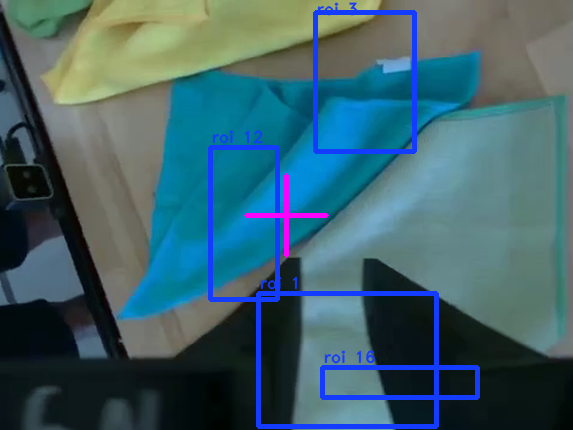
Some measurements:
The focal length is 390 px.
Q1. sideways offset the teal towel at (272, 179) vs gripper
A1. My estimate is 3.1 centimetres left.

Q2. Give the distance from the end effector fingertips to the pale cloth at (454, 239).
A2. 21.3 centimetres, roughly.

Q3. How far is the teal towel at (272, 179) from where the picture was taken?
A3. Close to 31.3 centimetres.

